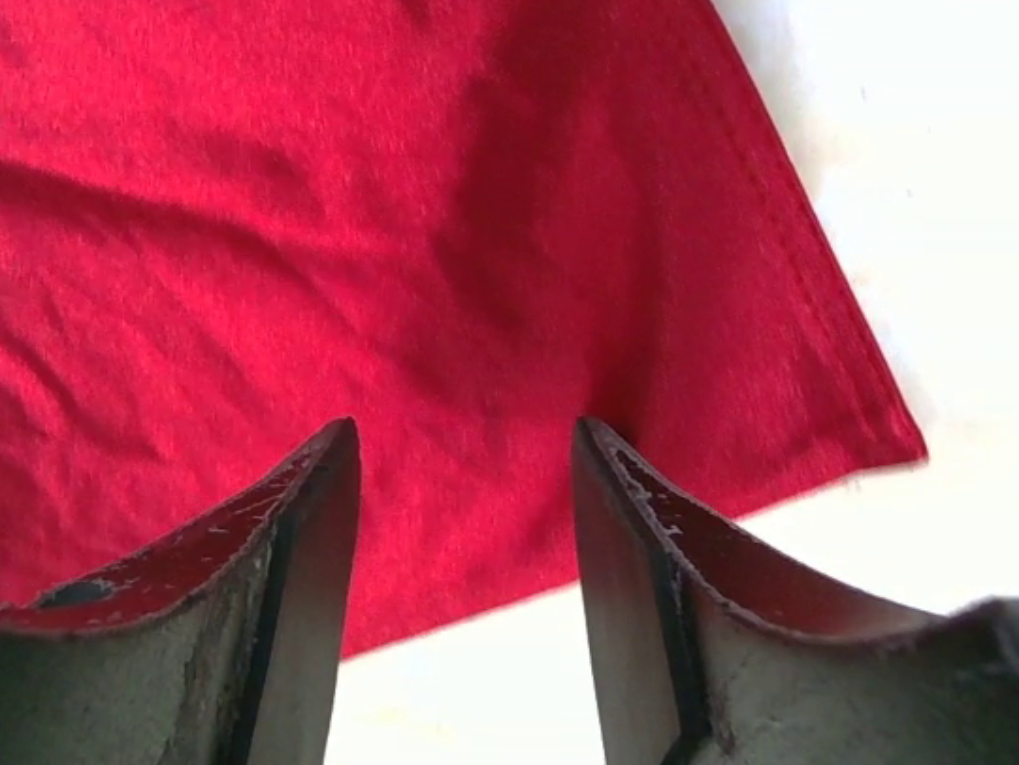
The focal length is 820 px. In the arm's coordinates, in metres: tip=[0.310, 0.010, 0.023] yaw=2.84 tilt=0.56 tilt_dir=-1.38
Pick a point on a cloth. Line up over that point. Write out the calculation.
Cloth: at (206, 155)
Where the gripper would land: (483, 404)
Error right in the picture ≈ -0.054 m
Error up in the picture ≈ 0.046 m
Picture right, in the arm's axes = (cos(yaw), sin(yaw)) = (cos(2.84), sin(2.84)) = (-0.955, 0.297)
Picture up, in the arm's axes = (-sin(yaw), cos(yaw)) = (-0.297, -0.955)
Move = error right × picture right + error up × picture up = -0.054 × (-0.955, 0.297) + 0.046 × (-0.297, -0.955) = (0.038, -0.060) m
Goal = tip + move = (0.310, 0.010) + (0.038, -0.060) = (0.348, -0.050) m
Length of the move = √(0.038² + (-0.060)²) = 0.071 m
Lined up before moving (within 0.02 m)? 0.071 ≥ 0.02, so no
